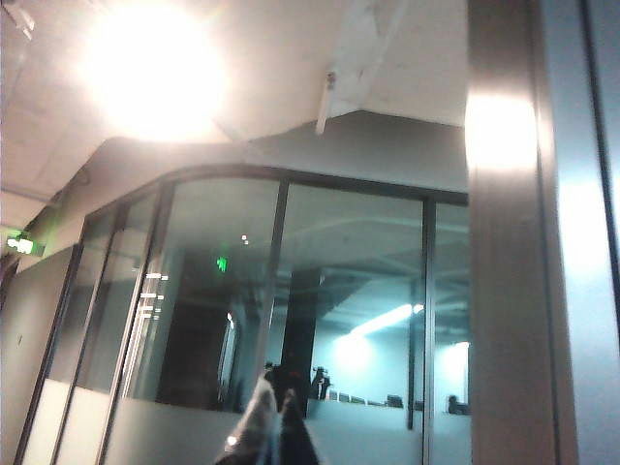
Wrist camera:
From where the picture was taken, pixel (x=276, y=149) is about 287.9 centimetres away.
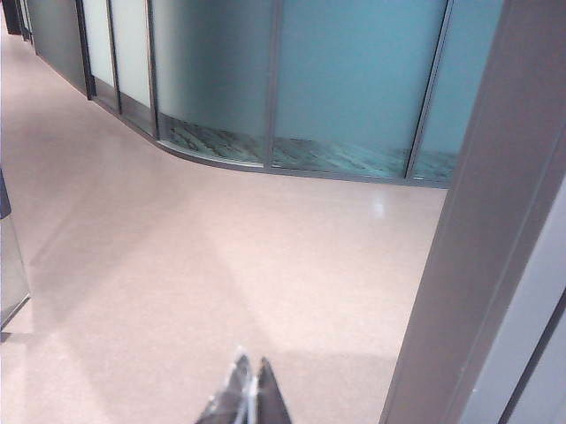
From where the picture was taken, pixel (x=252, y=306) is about 147.9 centimetres away.
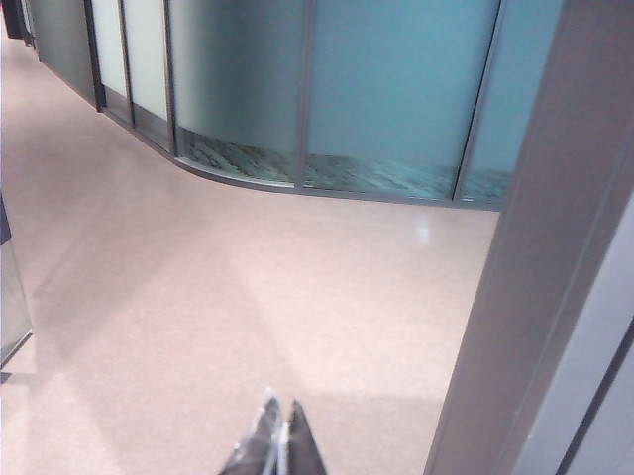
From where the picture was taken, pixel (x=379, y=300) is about 175.4 centimetres away.
